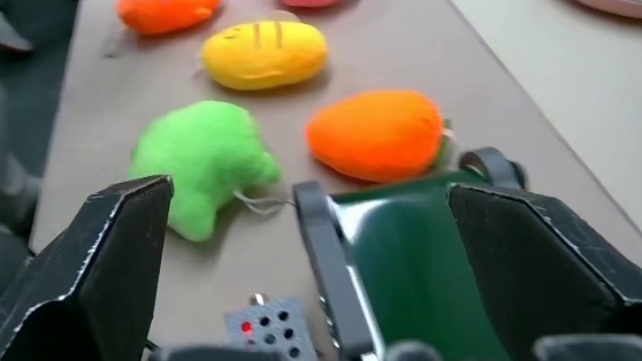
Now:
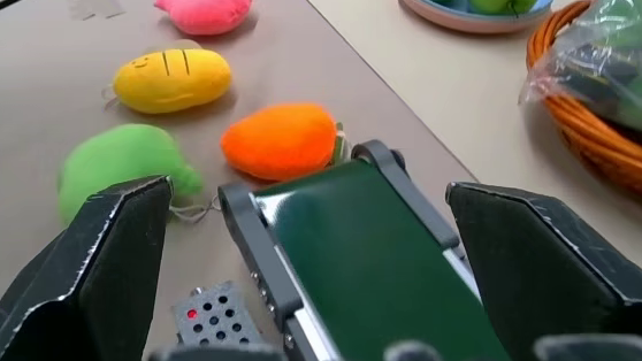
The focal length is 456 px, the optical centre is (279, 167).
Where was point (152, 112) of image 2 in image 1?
[238, 88]
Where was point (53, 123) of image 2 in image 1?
[139, 92]
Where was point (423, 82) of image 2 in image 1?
[560, 76]
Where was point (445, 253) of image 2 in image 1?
hidden
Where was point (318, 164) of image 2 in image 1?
[416, 168]
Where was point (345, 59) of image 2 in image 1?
[463, 42]
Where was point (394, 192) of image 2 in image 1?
hidden
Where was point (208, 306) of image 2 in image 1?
[266, 321]
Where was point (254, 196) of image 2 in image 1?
[333, 201]
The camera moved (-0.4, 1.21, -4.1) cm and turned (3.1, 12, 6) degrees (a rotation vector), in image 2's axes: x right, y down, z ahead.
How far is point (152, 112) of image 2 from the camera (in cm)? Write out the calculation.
Match in image 1: (238, 88)
Lens distortion: small
Corrected for the turn = (238, 88) rotated by (-3.1, -12, -6) degrees = (132, 120)
Parallax in x = 132 - 152 = -20 px
Pixels from centre = 132 - 279 = -147 px
Depth = (focal length * move right - pixels from centre * move ahead) / parallax = (456 * (-0.4) - (-147) * (-4.1)) / (-20) = (-182.4 - 602.7) / (-20) = -785.1 / (-20) = 39.3 cm
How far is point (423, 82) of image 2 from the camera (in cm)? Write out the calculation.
Match in image 1: (560, 76)
Lens distortion: small
Corrected for the turn = (560, 76) rotated by (-3.1, -12, -6) degrees = (432, 88)
Parallax in x = 432 - 423 = 9 px, too small to triangulate
Depth: about 45.8 cm
